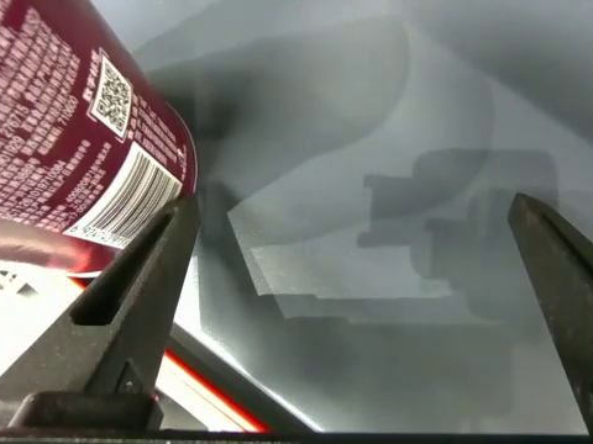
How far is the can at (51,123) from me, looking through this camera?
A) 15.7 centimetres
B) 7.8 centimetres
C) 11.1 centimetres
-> B)
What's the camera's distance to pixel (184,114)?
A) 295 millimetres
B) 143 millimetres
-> B)
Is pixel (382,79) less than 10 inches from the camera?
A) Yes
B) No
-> A)
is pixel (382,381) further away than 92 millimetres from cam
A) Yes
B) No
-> A)
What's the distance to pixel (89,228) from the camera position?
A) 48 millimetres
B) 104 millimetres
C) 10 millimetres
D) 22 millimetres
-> B)
